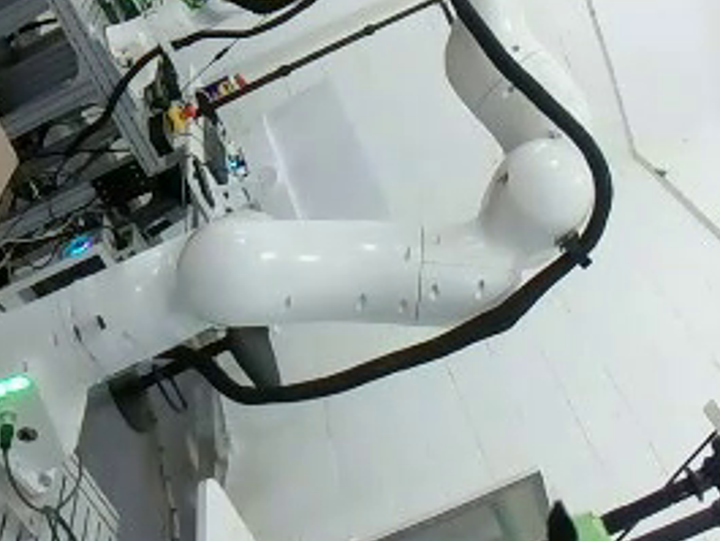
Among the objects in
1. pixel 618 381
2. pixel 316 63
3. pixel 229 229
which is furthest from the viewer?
pixel 316 63

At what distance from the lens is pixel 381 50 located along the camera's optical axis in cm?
428.2

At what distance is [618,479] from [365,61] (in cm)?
208.7

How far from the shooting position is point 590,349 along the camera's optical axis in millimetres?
4019

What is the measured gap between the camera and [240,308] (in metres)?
0.997

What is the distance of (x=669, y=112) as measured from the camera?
15.860 feet

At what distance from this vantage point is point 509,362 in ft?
13.644

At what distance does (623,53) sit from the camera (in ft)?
15.295

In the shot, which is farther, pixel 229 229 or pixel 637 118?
pixel 637 118

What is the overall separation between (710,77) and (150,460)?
329.1 cm

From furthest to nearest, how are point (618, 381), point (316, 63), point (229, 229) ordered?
point (316, 63) → point (618, 381) → point (229, 229)

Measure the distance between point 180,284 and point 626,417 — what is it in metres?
2.938

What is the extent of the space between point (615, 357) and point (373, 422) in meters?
1.078

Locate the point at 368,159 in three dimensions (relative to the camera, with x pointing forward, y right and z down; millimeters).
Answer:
(4534, 43, -515)

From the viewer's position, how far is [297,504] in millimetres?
4027

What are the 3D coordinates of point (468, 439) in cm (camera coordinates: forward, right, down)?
(392.2, 44.7, 67.3)

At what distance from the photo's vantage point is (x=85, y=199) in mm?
2961

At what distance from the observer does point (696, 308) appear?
392.5 cm

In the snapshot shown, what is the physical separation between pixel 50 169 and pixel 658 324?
2481mm

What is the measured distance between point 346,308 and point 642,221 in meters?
3.759

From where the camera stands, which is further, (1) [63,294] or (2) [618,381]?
(2) [618,381]

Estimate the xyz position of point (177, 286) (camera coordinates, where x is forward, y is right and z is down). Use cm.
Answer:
(101.5, -18.9, 1.6)
